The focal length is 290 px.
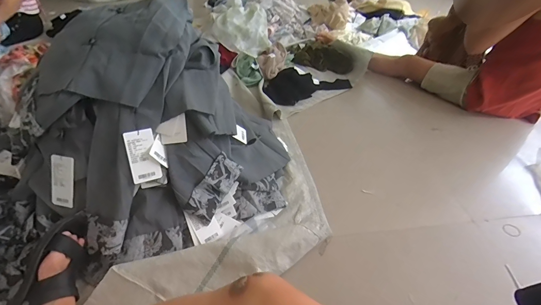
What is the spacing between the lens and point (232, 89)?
133.5cm

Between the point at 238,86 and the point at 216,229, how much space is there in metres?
0.736

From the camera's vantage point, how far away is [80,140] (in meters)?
0.678

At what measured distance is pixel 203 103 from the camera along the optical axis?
744 millimetres

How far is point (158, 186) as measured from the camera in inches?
28.79

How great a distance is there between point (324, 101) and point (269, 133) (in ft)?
1.281

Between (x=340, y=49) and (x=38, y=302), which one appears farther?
(x=340, y=49)

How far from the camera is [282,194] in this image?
0.907 m

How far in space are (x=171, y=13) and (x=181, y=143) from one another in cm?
32.7

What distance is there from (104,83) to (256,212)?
1.666 feet

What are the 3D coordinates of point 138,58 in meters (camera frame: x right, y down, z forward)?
(-0.310, -0.220, 0.690)

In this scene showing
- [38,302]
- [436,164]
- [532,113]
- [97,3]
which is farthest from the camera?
[97,3]

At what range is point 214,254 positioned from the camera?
0.713 metres

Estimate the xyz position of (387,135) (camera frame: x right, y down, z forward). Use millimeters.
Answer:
(480, -69, 1207)

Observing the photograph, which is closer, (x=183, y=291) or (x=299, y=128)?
(x=183, y=291)

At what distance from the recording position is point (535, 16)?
1131mm

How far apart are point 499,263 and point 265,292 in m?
0.689

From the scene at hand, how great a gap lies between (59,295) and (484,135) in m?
1.586

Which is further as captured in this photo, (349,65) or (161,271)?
(349,65)

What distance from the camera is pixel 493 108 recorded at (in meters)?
1.282

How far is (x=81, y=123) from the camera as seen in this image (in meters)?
0.670

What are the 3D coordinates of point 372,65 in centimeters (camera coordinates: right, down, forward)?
(53.7, -45.3, 154.0)

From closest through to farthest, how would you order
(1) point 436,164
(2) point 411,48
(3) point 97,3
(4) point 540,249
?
(4) point 540,249
(1) point 436,164
(2) point 411,48
(3) point 97,3
